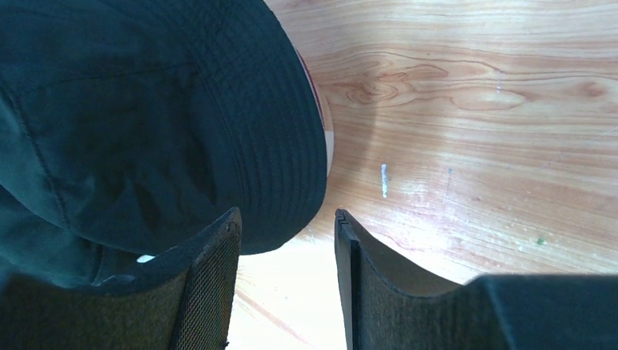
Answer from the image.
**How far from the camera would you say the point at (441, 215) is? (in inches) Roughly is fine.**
Roughly 10 in.

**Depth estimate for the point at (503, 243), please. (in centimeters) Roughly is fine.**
Roughly 22 cm.

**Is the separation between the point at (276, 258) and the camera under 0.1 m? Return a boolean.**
False

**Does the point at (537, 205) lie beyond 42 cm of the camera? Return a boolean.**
False

